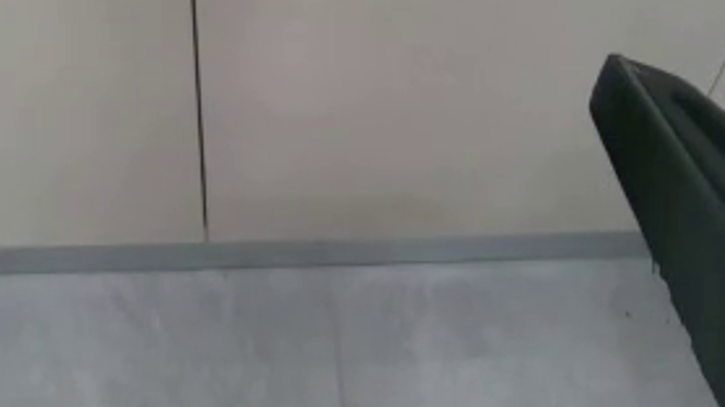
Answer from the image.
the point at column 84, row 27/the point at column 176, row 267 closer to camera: point at column 84, row 27
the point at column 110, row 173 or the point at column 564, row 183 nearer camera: point at column 110, row 173
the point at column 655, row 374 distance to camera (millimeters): 855
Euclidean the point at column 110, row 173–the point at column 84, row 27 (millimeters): 146
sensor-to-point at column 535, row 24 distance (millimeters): 616
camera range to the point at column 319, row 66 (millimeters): 612
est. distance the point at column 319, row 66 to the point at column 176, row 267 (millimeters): 324
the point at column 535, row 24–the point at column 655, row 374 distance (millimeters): 397
